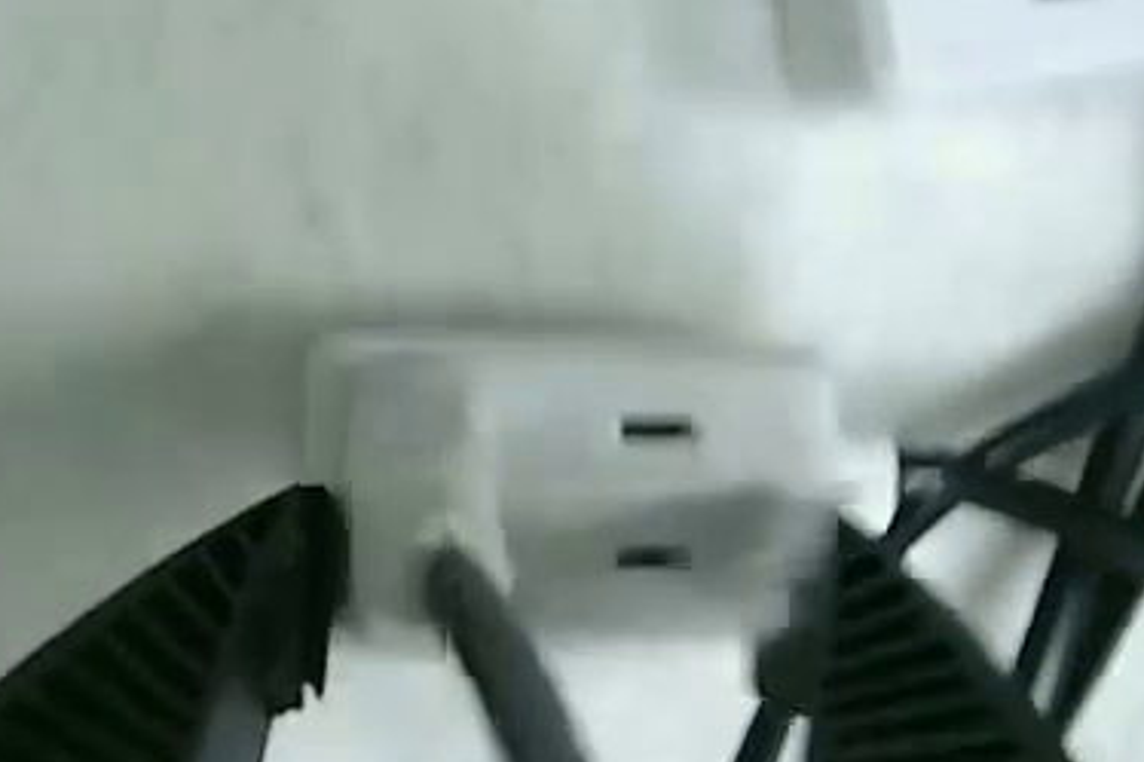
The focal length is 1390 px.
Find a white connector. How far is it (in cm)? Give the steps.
Location: (646, 488)
Edge pixels: (573, 631), (584, 343)
Size in the image = sqrt((584 - 573)^2 + (631 - 343)^2) = 288 px
Actual size: about 2.8 cm
Distance from the camera = focal length * actual size / size in the image = 1390 * 2.8 / 288 = 13.5 cm
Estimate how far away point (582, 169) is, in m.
0.149
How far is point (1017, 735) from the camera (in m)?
0.097
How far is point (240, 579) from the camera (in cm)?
11.7
